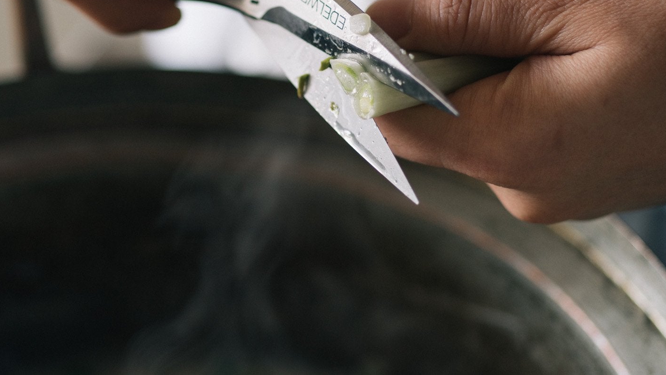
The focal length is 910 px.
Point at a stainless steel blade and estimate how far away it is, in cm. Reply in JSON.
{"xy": [330, 100], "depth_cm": 24.8}
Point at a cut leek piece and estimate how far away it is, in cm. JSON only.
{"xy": [432, 68], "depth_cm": 23.6}
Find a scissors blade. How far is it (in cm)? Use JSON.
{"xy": [307, 9], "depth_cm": 24.9}
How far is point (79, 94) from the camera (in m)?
0.375
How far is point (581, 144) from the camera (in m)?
0.237
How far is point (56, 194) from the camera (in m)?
0.370
